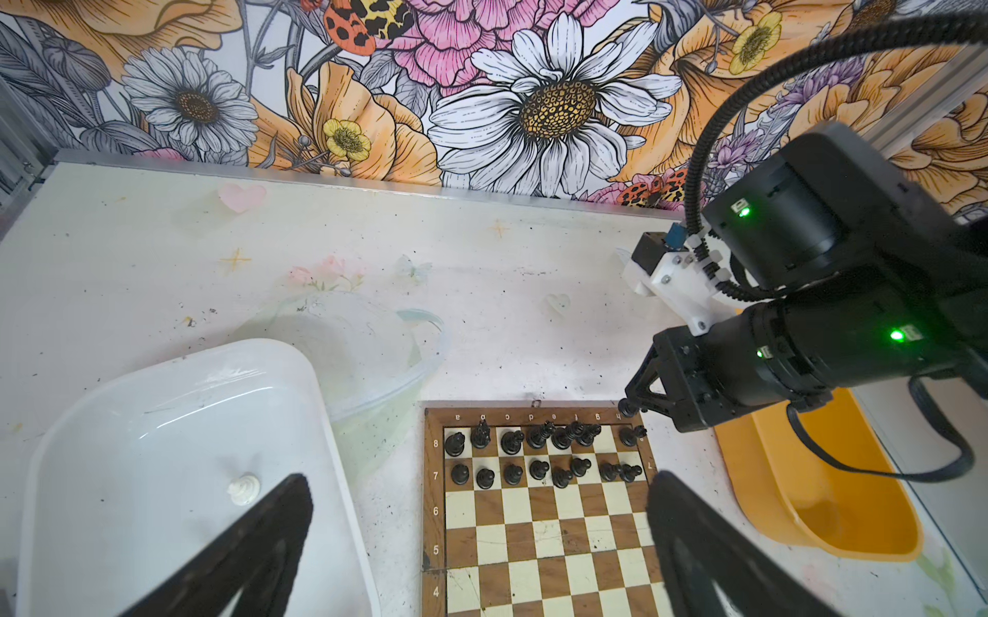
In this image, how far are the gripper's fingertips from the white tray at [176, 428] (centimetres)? Roughly 32.3 cm.
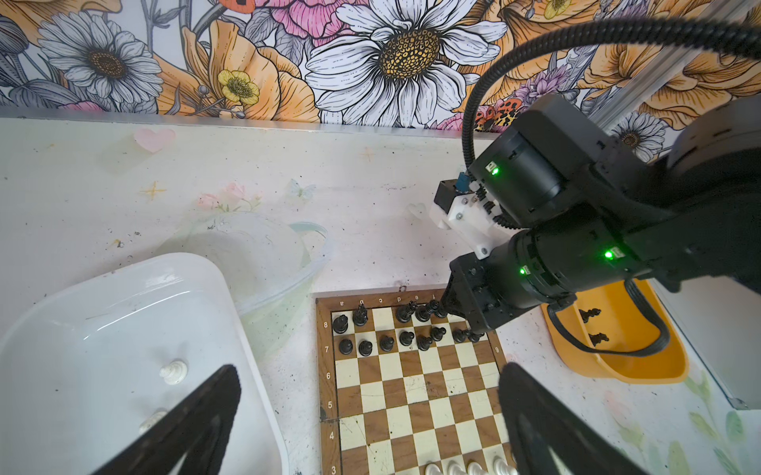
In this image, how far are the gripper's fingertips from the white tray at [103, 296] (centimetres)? Roughly 30.6 cm.
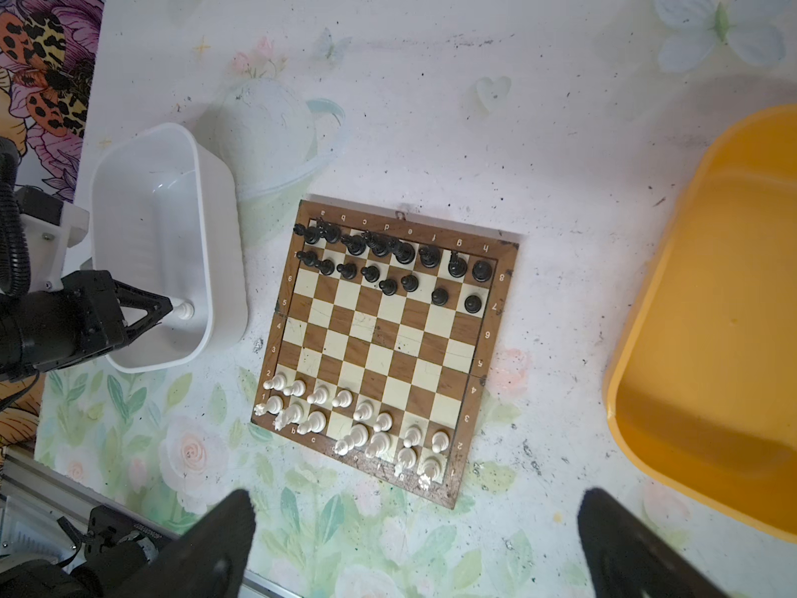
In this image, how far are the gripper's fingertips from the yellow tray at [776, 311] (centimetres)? Roughly 33.1 cm.
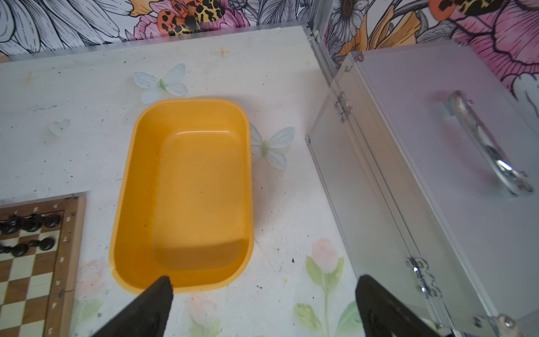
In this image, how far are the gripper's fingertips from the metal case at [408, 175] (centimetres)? Roughly 15.3 cm.
